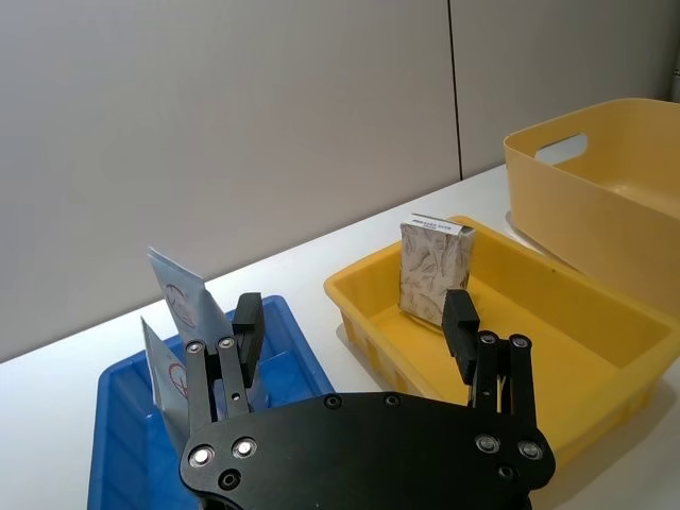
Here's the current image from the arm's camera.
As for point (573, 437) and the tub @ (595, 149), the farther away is the tub @ (595, 149).
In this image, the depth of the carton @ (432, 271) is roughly 395 millimetres.
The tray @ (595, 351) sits 365 millimetres from the camera.
